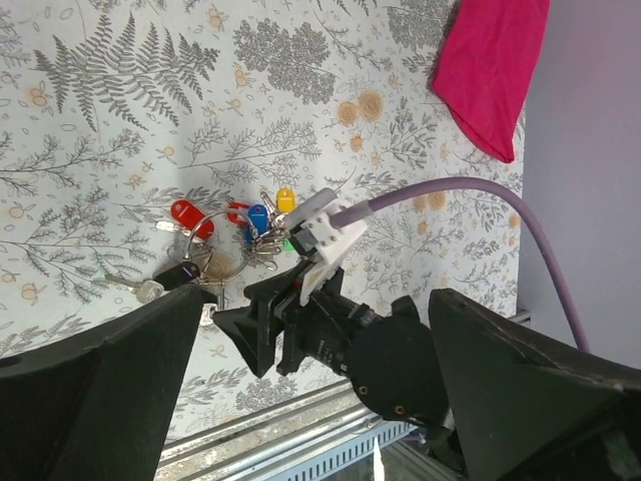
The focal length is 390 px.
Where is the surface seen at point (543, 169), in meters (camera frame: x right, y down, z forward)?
(0.420, -0.145, 0.736)

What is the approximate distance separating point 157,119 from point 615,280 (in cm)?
75.5

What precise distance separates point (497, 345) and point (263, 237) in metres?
0.362

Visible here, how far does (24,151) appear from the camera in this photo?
314mm

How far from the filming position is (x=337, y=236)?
268 mm

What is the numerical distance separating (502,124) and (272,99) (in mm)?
418

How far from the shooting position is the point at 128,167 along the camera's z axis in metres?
0.359

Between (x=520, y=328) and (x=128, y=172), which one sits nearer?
(x=520, y=328)

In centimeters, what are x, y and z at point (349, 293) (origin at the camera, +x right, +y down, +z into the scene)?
(3.5, 6.3, 52.4)

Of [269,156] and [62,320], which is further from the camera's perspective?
[269,156]

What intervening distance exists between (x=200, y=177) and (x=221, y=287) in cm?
11.8

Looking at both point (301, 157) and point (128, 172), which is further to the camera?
point (301, 157)

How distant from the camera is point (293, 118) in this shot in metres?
0.448

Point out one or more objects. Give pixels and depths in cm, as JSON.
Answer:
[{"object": "keys", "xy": [258, 218], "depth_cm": 42.6}]

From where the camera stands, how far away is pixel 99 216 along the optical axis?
0.350 m

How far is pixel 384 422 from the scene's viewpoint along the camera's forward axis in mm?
592

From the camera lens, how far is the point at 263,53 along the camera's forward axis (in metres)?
0.418

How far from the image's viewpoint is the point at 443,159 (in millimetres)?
598
